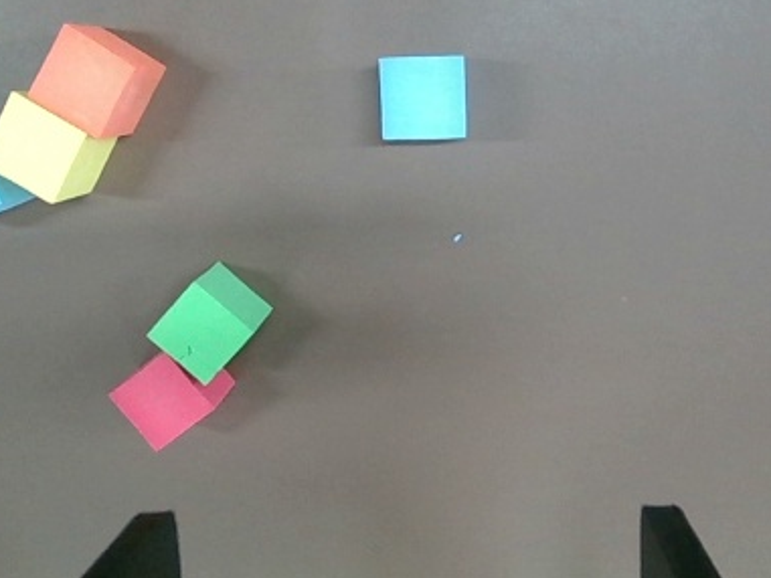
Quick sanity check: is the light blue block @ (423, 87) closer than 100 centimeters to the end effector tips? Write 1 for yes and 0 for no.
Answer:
1
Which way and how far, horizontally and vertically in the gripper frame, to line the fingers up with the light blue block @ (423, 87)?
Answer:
left by 1.2 centimeters, up by 11.9 centimeters
